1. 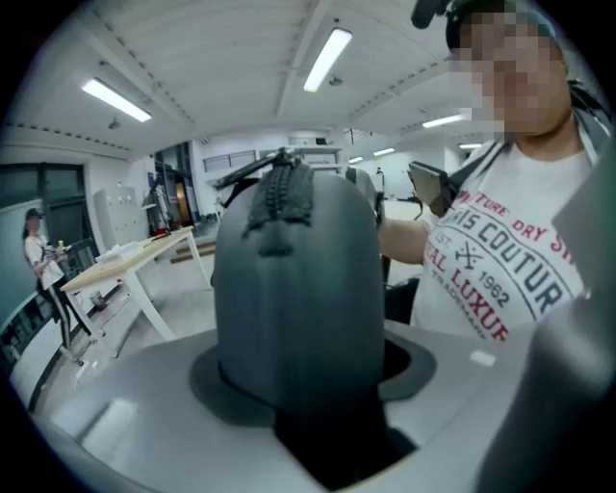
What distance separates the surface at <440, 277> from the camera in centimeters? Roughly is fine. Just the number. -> 19
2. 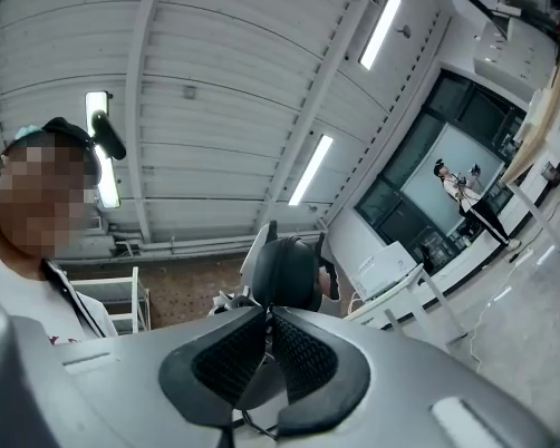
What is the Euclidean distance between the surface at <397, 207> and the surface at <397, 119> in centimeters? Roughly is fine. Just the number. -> 162
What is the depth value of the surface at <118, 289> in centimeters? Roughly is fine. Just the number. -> 147
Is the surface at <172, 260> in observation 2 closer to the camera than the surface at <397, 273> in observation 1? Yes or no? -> No
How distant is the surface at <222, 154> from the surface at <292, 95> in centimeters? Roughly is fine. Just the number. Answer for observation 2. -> 115
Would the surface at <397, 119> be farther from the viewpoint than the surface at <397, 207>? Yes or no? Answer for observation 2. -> No
